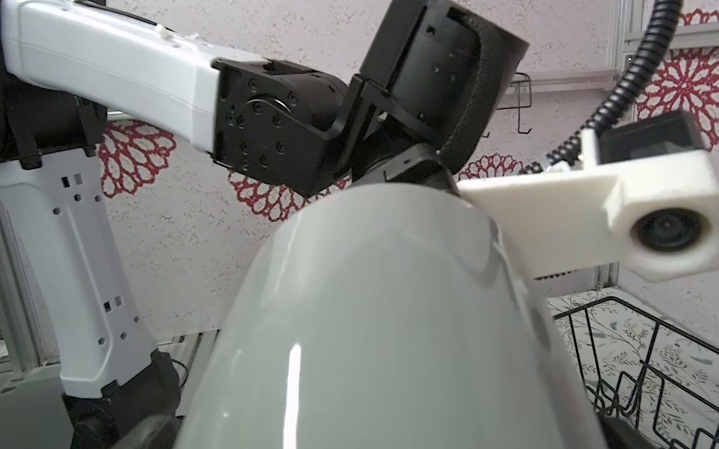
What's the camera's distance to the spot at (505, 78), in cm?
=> 20.1 cm
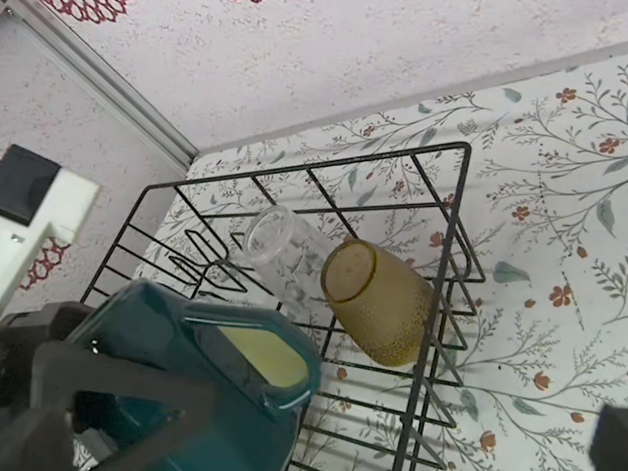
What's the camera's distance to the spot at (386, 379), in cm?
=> 47.8 cm
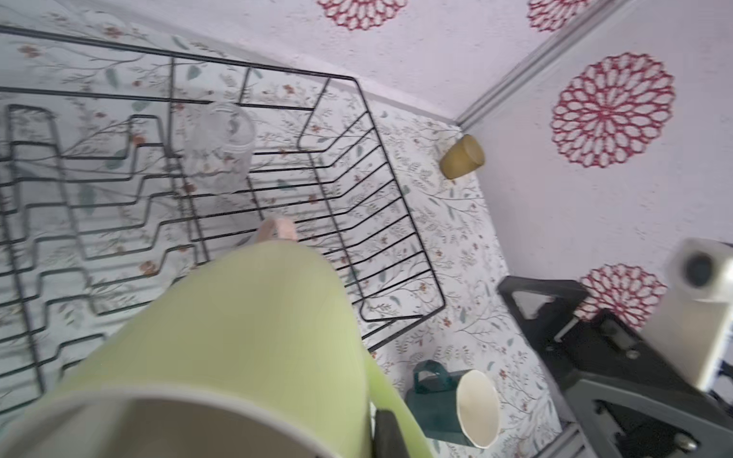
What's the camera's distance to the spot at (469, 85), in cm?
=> 81.4 cm
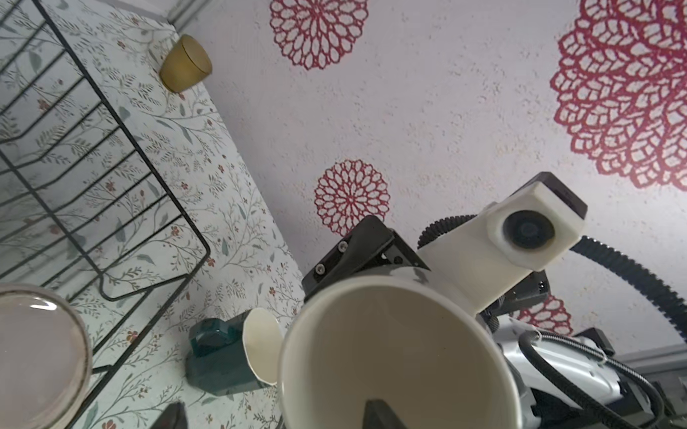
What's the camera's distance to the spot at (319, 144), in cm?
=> 77.1 cm
